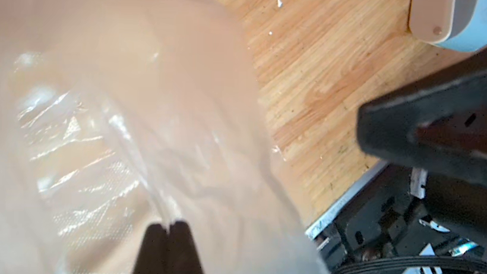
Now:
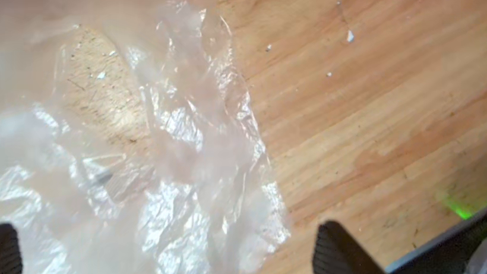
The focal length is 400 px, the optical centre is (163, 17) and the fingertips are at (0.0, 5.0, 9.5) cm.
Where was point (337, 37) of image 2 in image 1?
[270, 4]
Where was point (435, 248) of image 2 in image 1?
[383, 168]
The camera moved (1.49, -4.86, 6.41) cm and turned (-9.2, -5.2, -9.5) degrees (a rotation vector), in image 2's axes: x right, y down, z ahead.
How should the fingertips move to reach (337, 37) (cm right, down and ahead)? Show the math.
Match in image 1: (270, 4)
Lens distortion: small
Corrected for the turn = (270, 4) rotated by (9.2, 5.2, 9.5) degrees = (318, -40)
Disparity in y = -40 - 37 = -77 px
Pixels from centre = -40 - 17 = -57 px
Depth = (focal length × move down - pixels from centre × move ahead) / disparity = (400 × (-4.86) - (-57) × 6.41) / (-77) = (-1944 - (-365.37)) / (-77) = -1578.63 / (-77) = 20.5 cm
Right of the camera = (x - centre x) × depth / focal length = (337 - 163) × 20.5 / 400 = 8.9 cm
Down from the camera = (y - centre y) × depth / focal length = (37 - 17) × 20.5 / 400 = 1.0 cm
Offset = (right, down, depth) - fingertips = (8.9, 1.0, 20.5) - (0.0, 5.0, 9.5) = (8.9, -4.0, 11.0) cm
Between the fingers? no
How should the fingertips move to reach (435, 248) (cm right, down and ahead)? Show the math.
Match in image 1: (383, 168)
Lens distortion: small
Corrected for the turn = (383, 168) rotated by (9.2, 5.2, 9.5) degrees = (396, 141)
Disparity in y = 141 - 248 = -107 px
Pixels from centre = 141 - 17 = 124 px
Depth = (focal length × move down - pixels from centre × move ahead) / disparity = (400 × (-4.86) - 124 × 6.41) / (-107) = (-1944 - 794.84) / (-107) = -2738.84 / (-107) = 25.6 cm
Right of the camera ≈ 17.4 cm
Down from the camera ≈ 13.9 cm
Offset = (right, down, depth) - fingertips = (17.4, 13.9, 25.6) - (0.0, 5.0, 9.5) = (17.4, 8.9, 16.1) cm
Between the fingers? no
